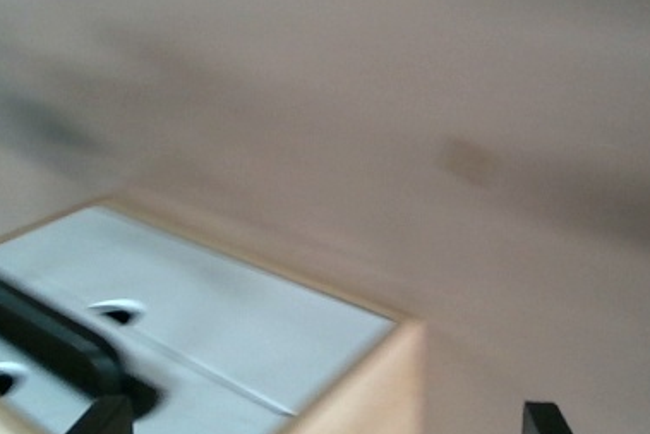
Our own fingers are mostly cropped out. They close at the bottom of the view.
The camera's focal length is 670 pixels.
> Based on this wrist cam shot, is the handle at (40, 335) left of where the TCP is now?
Yes.
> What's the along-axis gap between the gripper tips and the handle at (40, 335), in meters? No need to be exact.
~0.22 m.
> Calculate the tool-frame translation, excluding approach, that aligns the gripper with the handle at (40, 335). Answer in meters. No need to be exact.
Left 0.19 m and down 0.06 m.
